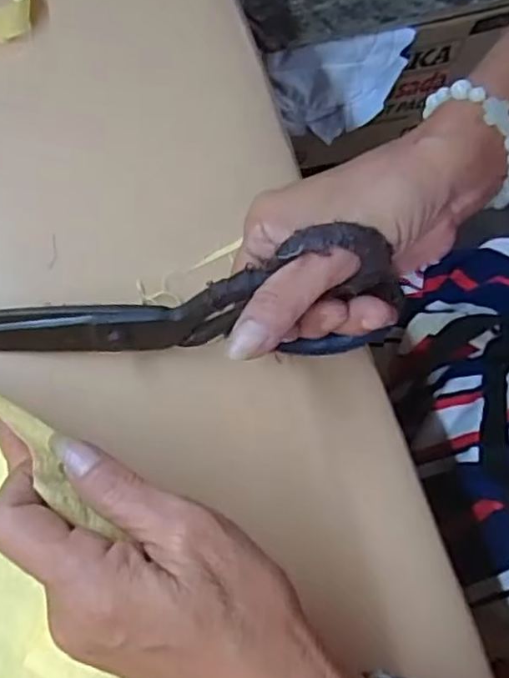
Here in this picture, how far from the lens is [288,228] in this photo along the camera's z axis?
272 mm

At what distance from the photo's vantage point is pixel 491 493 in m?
0.365

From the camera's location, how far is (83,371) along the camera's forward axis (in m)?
0.296

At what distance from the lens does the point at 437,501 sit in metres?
0.407

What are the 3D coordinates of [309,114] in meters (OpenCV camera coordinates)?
(0.053, -0.240, 0.669)

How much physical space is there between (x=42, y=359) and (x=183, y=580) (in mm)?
139

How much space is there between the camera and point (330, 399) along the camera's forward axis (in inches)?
12.11

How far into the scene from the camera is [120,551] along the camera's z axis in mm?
206

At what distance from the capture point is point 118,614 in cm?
19.8

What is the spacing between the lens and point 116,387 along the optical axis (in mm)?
295

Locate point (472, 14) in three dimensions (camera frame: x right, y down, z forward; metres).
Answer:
(0.218, -0.339, 0.670)

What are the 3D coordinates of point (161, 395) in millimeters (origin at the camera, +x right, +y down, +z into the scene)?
(-45, 23, 296)

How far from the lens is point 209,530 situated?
0.210m
